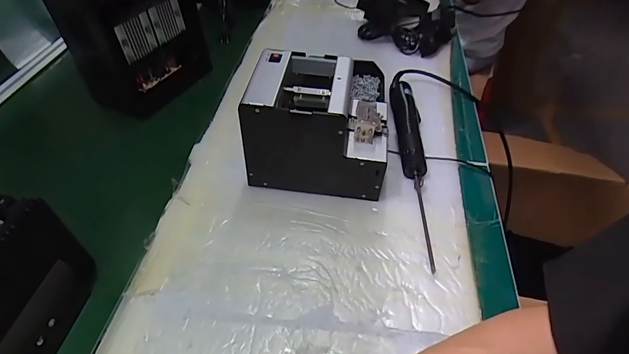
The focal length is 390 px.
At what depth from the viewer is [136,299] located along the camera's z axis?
1.389 ft

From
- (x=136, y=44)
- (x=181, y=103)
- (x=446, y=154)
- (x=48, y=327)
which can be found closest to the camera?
(x=48, y=327)

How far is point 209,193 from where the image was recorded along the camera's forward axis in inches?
21.01

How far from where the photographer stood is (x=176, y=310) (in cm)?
41.6

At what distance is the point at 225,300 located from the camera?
0.425m

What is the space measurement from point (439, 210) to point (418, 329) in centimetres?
16.8

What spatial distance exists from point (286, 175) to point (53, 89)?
0.606 metres

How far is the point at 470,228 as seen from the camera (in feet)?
1.647

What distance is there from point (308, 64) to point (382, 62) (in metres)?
0.340

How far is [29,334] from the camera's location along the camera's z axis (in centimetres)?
36.6

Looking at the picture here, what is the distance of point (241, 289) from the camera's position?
1.425 feet

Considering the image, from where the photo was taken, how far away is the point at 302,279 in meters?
0.444

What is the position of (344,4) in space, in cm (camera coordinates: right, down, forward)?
(6.8, -38.6, 87.2)

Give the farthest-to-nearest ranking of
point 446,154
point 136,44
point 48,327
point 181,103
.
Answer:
point 181,103 > point 136,44 > point 446,154 > point 48,327

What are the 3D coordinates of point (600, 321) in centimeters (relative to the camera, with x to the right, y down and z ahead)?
(22.9, 11.6, 31.1)

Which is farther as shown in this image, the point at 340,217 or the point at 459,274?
the point at 340,217

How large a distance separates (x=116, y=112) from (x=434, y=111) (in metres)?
0.550

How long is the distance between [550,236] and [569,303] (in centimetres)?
95.0

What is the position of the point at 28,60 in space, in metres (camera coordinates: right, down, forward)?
(-0.671, -0.274, 0.911)

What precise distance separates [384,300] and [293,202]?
0.561ft

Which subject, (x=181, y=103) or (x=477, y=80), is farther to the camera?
(x=477, y=80)

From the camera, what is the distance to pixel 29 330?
1.204 ft

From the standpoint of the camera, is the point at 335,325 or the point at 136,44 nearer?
the point at 335,325
